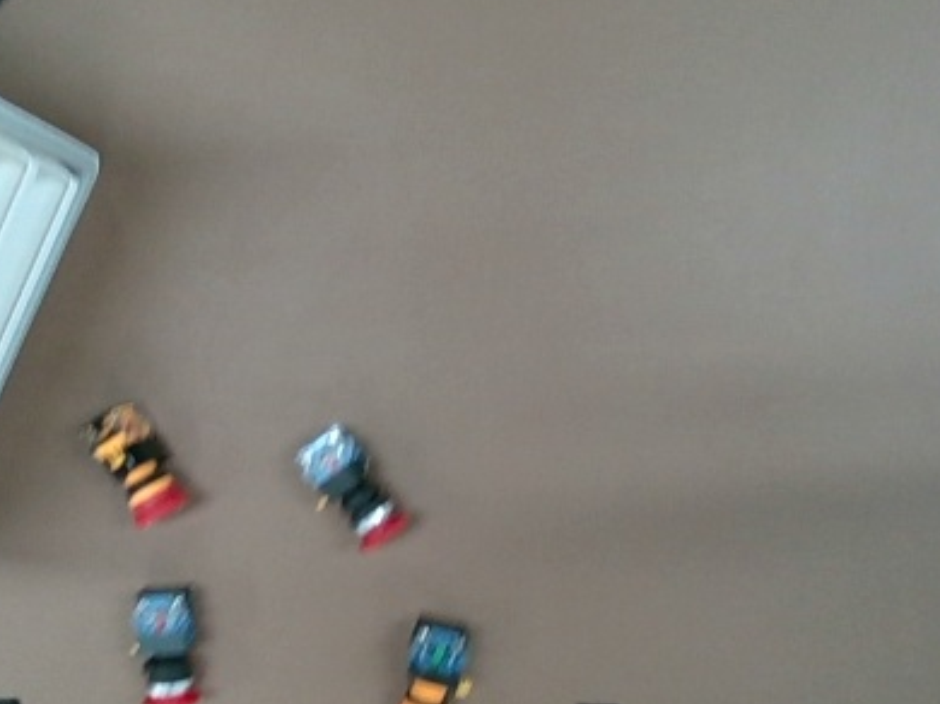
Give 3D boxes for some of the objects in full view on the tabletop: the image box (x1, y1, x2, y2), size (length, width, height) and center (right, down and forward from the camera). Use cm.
small toy figure: [82, 403, 190, 528]; [7.8, 3.5, 3.6]; [-21.3, 7.1, 58.3] cm
small toy figure: [296, 424, 410, 552]; [8.1, 4.0, 2.6]; [-7.6, 8.8, 59.7] cm

